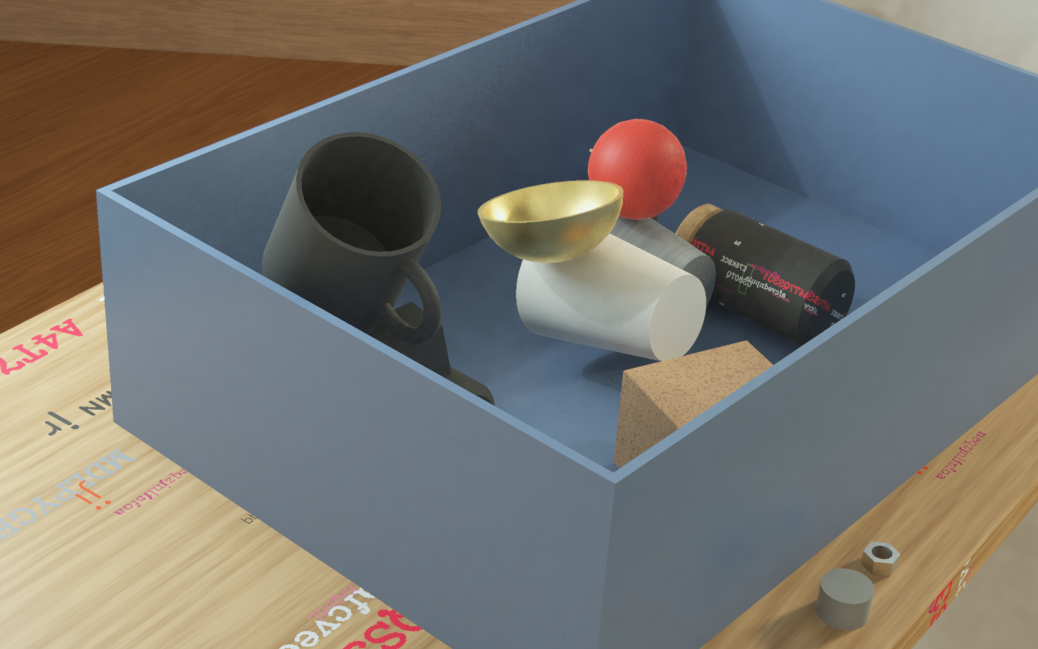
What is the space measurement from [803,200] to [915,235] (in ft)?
0.331

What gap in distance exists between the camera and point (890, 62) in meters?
1.389

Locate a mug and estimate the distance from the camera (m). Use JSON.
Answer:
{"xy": [362, 213], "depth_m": 1.100}

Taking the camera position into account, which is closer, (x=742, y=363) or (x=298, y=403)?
(x=298, y=403)

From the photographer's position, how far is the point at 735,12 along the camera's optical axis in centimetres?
146.9

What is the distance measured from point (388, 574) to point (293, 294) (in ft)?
0.555

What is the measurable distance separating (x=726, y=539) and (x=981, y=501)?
244 mm

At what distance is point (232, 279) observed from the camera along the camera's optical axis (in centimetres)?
102.8

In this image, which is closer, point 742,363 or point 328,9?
point 742,363

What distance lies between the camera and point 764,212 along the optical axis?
1465 millimetres

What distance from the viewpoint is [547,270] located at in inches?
46.99

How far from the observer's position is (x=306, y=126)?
1.199m

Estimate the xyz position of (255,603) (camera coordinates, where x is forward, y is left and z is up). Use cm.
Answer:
(104.1, 15.1, -15.9)

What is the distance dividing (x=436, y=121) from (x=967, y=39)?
0.628 metres

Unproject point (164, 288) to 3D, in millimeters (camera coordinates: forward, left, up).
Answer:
(1080, 210, 21)

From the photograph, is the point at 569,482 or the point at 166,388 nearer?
the point at 569,482

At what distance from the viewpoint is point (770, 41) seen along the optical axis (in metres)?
1.457

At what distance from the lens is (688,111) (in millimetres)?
1541

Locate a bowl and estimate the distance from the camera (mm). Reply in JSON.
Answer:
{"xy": [553, 232], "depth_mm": 1128}
